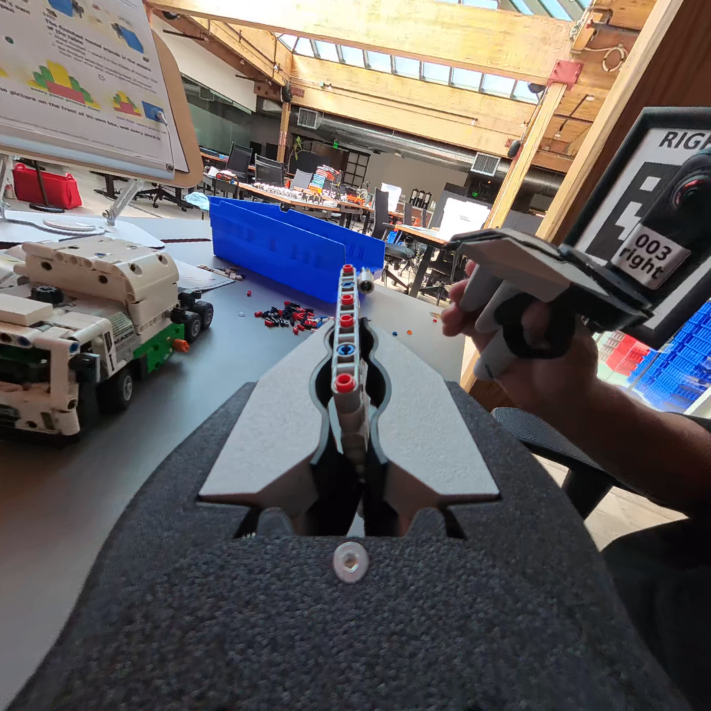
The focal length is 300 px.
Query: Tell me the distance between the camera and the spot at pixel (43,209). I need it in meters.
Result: 2.84 m
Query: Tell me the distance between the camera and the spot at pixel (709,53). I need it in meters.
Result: 0.52 m
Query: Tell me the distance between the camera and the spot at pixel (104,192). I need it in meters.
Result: 3.97 m
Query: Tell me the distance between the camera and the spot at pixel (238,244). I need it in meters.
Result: 0.54 m
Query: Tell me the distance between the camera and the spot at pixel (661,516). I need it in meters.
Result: 1.37 m
